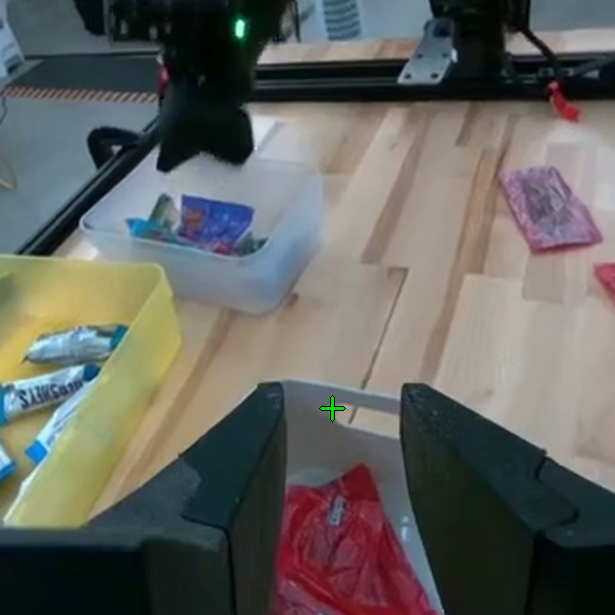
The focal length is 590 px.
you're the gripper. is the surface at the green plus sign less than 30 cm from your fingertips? yes
